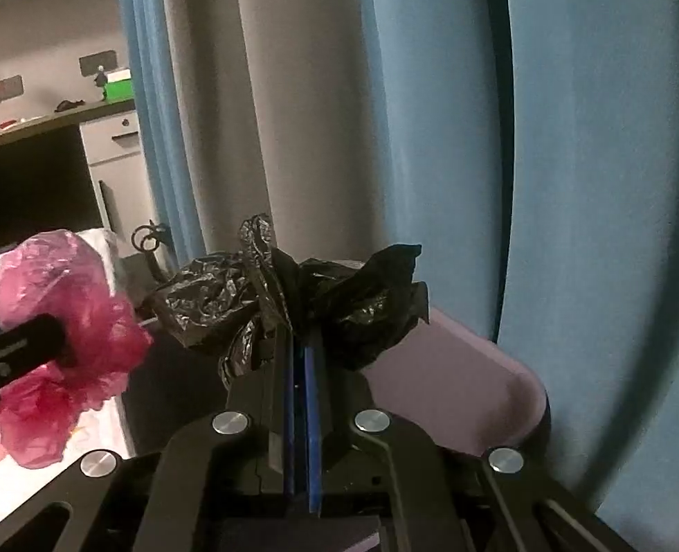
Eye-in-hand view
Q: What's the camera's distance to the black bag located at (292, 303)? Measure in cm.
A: Approximately 12.4 cm.
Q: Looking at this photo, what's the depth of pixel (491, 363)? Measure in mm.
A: Approximately 275 mm.
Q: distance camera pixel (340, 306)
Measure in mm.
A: Approximately 133 mm.
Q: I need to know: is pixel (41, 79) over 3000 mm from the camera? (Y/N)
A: N.
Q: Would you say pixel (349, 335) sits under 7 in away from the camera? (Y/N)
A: Y.
